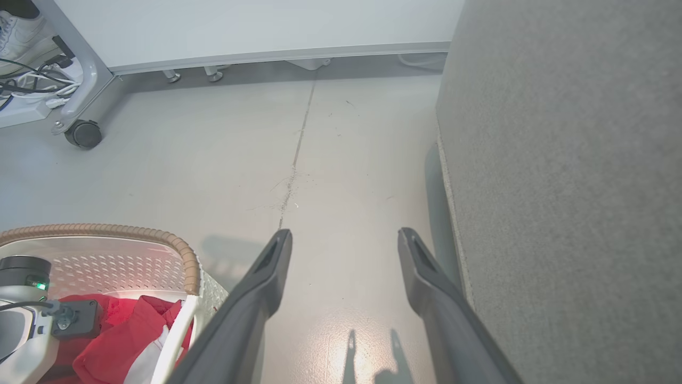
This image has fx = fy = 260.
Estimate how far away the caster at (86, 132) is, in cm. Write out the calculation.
Actual size ≈ 6.2 cm
Opposite edges: (74, 145), (96, 122)
Size in the image = √((96 − 74)² + (145 − 122)²) = 32 px
Depth = focal length × actual size / size in the image = 260 × 6.2 / 32 = 50.4 cm
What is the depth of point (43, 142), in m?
0.577
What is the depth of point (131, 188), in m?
0.471
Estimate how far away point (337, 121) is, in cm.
51.7
